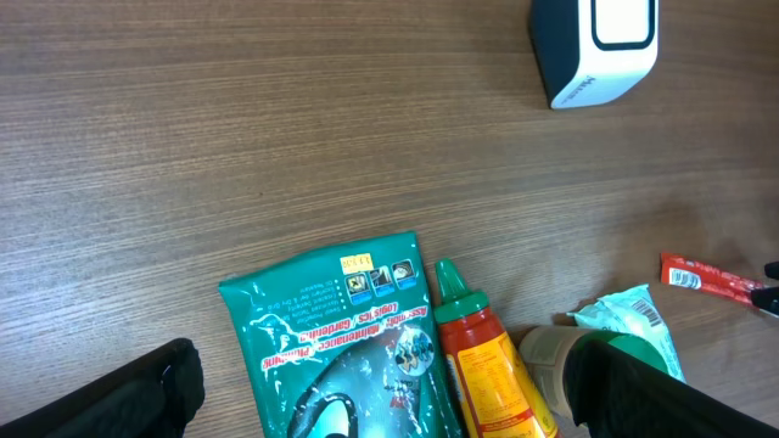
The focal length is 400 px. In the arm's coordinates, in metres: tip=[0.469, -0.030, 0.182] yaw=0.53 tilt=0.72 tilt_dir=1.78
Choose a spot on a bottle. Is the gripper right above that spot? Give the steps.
Bottle: pixel (506, 413)
Spot straight below the gripper: (317, 325)
Error right in the picture ≈ 0.120 m
Error up in the picture ≈ -0.054 m
Picture right, in the arm's axes = (cos(yaw), sin(yaw)) = (cos(0.53), sin(0.53)) = (0.863, 0.506)
Picture up, in the arm's axes = (-sin(yaw), cos(yaw)) = (-0.506, 0.863)
Move = error right × picture right + error up × picture up = 0.120 × (0.863, 0.506) + (-0.054) × (-0.506, 0.863) = (0.131, 0.014) m
Target = tip + move = (0.469, -0.030) + (0.131, 0.014) = (0.600, -0.016) m
Distance to move = √(0.131² + 0.014²) = 0.132 m
Lined up (within 0.02 m)? 0.132 ≥ 0.02, so no
